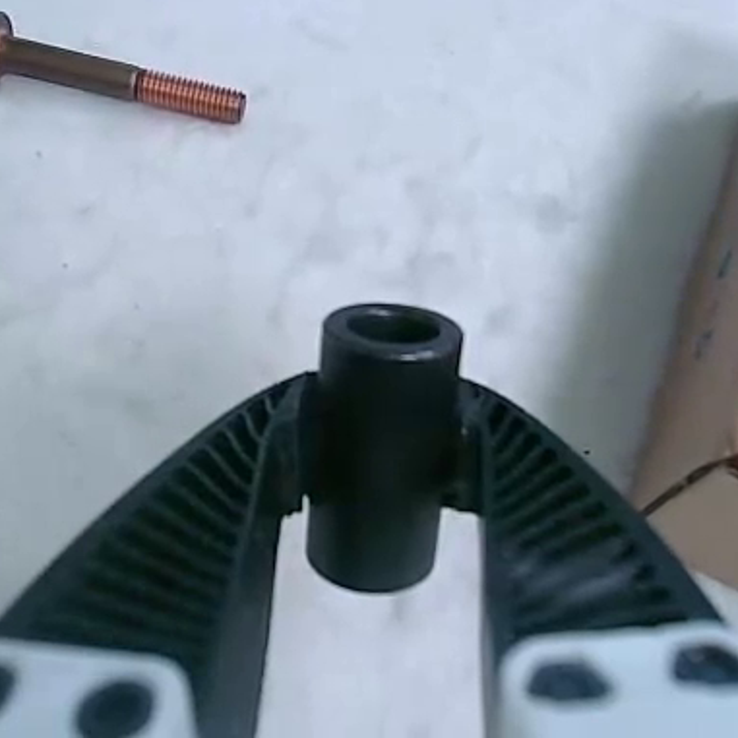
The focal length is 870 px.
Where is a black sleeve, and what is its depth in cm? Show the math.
Position in the image: (386, 458)
Endpoints: (389, 305), (389, 593)
Size in pixels = 593 - 305 = 288 px
Real size ≈ 4.4 cm
Depth = focal length · real size / size in pixels = 870 · 4.4 / 288 = 13.3 cm
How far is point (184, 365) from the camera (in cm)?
20.0
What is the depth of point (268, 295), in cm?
21.2
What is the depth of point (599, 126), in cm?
25.7
